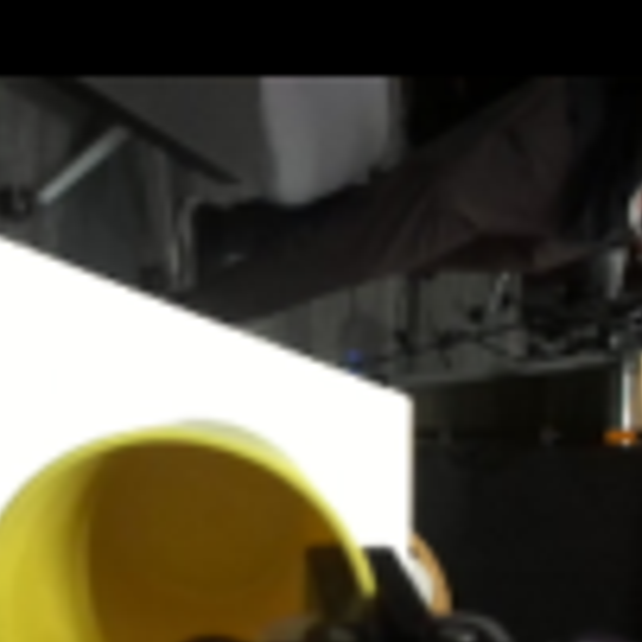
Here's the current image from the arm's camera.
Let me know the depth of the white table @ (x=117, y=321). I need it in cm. About 40.2 centimetres.
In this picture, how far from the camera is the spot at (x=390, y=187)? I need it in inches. About 58.1 inches from the camera.
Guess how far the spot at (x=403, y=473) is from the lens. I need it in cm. It's roughly 66.3 centimetres from the lens.
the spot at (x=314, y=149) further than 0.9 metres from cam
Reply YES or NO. YES
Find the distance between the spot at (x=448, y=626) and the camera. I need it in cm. It's 11.6 centimetres away.
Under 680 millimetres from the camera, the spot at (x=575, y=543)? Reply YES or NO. NO
